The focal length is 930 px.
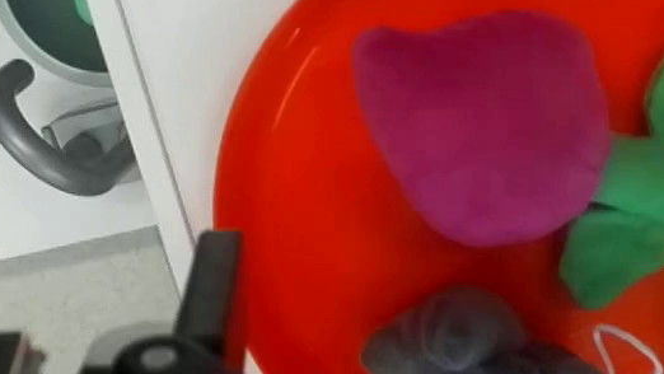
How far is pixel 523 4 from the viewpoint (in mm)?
257

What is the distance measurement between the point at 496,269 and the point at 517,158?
0.057 m

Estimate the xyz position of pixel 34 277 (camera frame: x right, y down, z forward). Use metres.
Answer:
(-0.384, 0.117, 1.212)

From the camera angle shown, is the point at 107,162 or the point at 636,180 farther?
the point at 107,162

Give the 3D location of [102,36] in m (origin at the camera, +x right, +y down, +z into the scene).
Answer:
(-0.067, -0.044, 0.270)

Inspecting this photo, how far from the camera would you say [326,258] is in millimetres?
281

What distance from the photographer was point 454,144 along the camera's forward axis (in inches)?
8.97

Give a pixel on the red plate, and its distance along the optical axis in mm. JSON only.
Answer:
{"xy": [317, 213], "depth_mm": 277}

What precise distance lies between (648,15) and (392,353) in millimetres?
119

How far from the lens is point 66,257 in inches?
47.19

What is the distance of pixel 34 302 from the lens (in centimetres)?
122.1

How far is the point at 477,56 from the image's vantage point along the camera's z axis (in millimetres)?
228

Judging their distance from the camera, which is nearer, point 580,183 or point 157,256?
point 580,183

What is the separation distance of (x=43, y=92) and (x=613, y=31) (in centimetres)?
50.7

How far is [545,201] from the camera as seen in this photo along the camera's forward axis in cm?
23.6

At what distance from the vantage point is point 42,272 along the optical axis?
1.209 m

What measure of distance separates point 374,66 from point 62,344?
1095 millimetres

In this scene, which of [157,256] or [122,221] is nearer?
[122,221]
